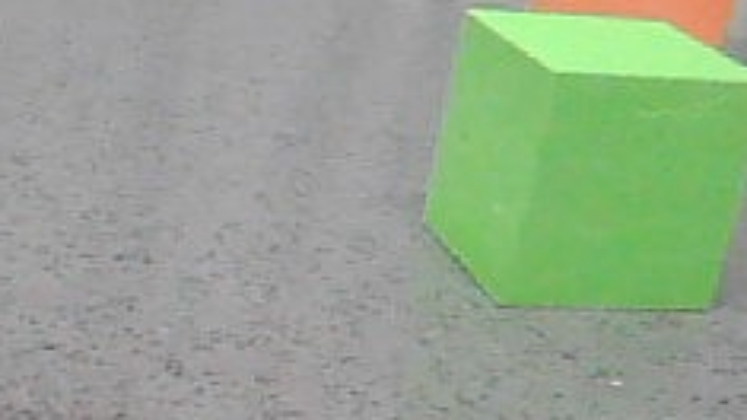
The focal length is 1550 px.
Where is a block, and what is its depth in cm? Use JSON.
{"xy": [599, 135], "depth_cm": 38.3}
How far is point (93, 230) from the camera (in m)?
0.414
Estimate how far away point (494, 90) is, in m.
0.406
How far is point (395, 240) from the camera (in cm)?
43.7
